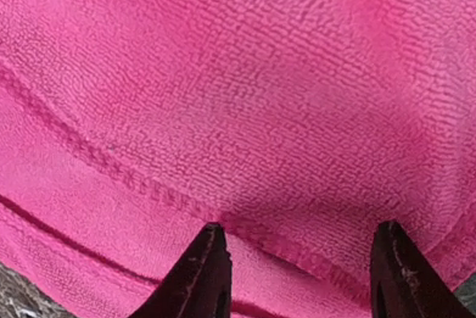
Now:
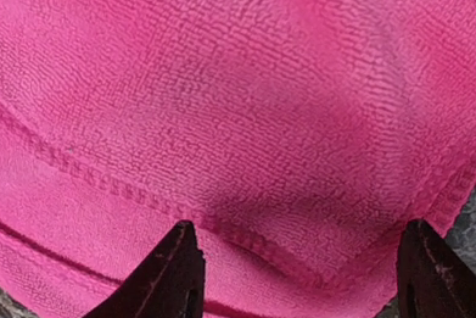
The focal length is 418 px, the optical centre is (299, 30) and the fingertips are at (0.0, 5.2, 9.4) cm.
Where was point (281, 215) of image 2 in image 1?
[329, 223]
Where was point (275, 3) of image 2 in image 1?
[337, 6]
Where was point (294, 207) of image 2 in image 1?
[342, 216]
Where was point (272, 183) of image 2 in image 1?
[324, 190]
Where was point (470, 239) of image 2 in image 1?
out of view
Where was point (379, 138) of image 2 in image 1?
[437, 151]
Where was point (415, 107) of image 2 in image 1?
[475, 119]
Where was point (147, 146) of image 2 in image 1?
[194, 150]
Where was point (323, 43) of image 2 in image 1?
[385, 51]
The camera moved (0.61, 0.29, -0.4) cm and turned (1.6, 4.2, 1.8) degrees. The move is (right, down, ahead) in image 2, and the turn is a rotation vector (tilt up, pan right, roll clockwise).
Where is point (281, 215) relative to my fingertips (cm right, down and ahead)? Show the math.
Match in image 1: (329, 223)
Lens distortion: too large to triangulate
Depth ≈ 9.9 cm
Right of the camera ≈ -0.4 cm
Down from the camera ≈ 4.7 cm
From the fingertips = (right, down, depth) - fingertips = (-0.4, 4.7, 9.9) - (0.0, 5.2, 9.4) = (-0.4, -0.5, 0.5) cm
Between the fingers? maybe
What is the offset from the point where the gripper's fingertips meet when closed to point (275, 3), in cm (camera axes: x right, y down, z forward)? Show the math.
Match in image 1: (337, 6)
Lens distortion: small
Without the rotation = (337, 6) rotated by (-1.6, -4.2, -1.8) degrees = (306, 17)
Parallax in x = 306 - 275 = 31 px
Pixels from centre = 306 - 299 = 7 px
Depth = (focal length · move right - pixels from centre · move ahead) / parallax = (418 · 0.61 - 7 · (-0.4)) / 31 = (254.98 - (-2.8)) / 31 = 257.78 / 31 = 8.3 cm
Right of the camera = (x - centre x) · depth / focal length = (275 - 299) · 8.3 / 418 = -0.5 cm
Down from the camera = (y - centre y) · depth / focal length = (3 - 30) · 8.3 / 418 = -0.5 cm
From the fingertips = (right, down, depth) - fingertips = (-0.5, -0.5, 8.3) - (0.0, 5.2, 9.4) = (-0.5, -5.7, -1.1) cm
Between the fingers? no
